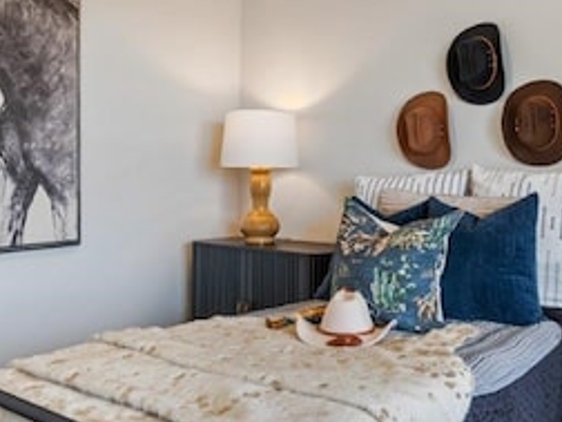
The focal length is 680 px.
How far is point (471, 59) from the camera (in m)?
3.117
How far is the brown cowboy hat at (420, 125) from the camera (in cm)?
330.5
